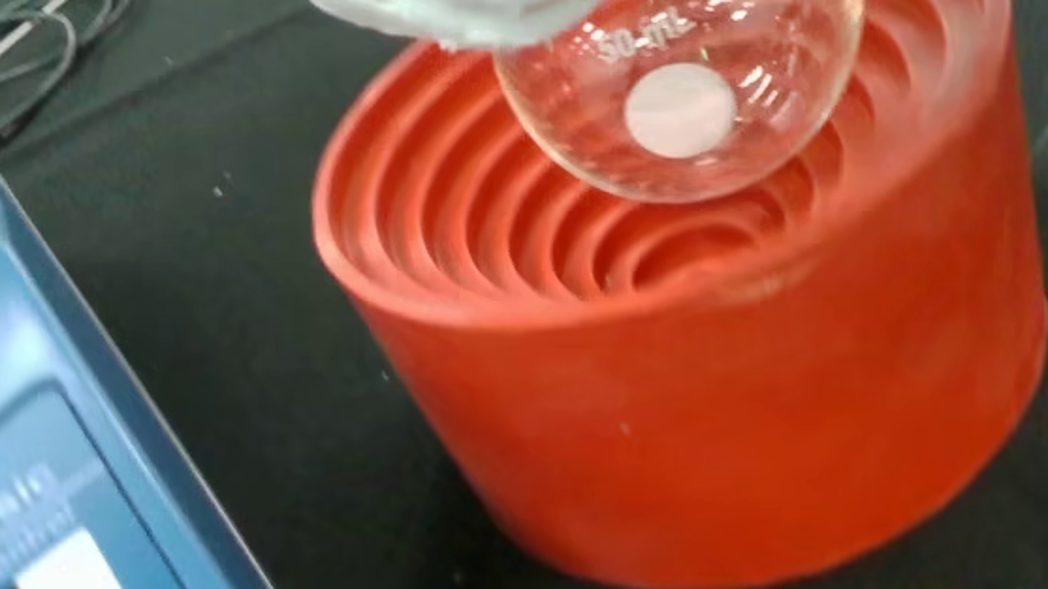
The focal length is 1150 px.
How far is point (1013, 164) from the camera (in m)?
0.137
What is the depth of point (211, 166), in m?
0.295
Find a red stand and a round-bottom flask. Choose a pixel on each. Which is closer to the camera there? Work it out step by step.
Red stand: at (710, 337), depth ≈ 12.1 cm
Round-bottom flask: at (678, 38), depth ≈ 14.6 cm
Comparison: 12.1 < 14.6
Closer to the camera: red stand
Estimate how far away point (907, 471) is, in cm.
14.1
